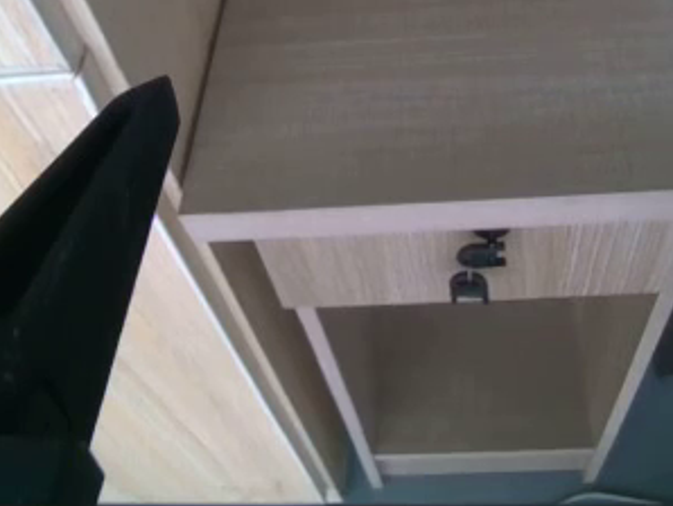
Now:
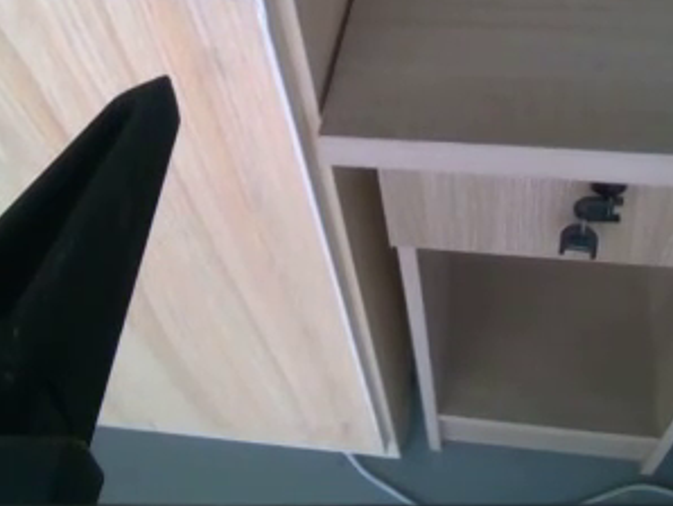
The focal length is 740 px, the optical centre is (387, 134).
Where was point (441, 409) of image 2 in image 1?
[375, 450]
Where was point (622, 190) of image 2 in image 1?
[503, 235]
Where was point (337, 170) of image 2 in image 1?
[214, 245]
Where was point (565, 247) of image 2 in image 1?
[456, 293]
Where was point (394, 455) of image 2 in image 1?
[335, 500]
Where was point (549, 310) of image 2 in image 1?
[476, 331]
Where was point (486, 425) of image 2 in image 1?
[424, 459]
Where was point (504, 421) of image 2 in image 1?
[441, 452]
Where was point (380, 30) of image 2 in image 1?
[242, 90]
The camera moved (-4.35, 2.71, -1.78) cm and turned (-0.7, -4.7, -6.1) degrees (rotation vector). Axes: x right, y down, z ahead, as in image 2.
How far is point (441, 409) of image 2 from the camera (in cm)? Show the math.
In image 1: (375, 450)
Lens distortion: small
Without the rotation = (375, 450) rotated by (0.7, 4.7, 6.1) degrees = (403, 440)
Disparity in x = 403 - 441 = -38 px
Pixels from centre = 403 - 387 = 16 px
Depth = (focal length · move right - pixels from centre · move ahead) / disparity = (740 · (-4.35) - 16 · (-1.78)) / (-38) = (-3219 - (-28.48)) / (-38) = -3190.52 / (-38) = 84.0 cm
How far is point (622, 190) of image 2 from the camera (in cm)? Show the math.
In image 1: (503, 235)
Lens distortion: small
Without the rotation = (503, 235) rotated by (0.7, 4.7, 6.1) degrees = (555, 243)
Disparity in x = 555 - 622 = -67 px
Pixels from centre = 555 - 387 = 168 px
Depth = (focal length · move right - pixels from centre · move ahead) / disparity = (740 · (-4.35) - 168 · (-1.78)) / (-67) = (-3219 - (-299.04)) / (-67) = -2919.96 / (-67) = 43.6 cm
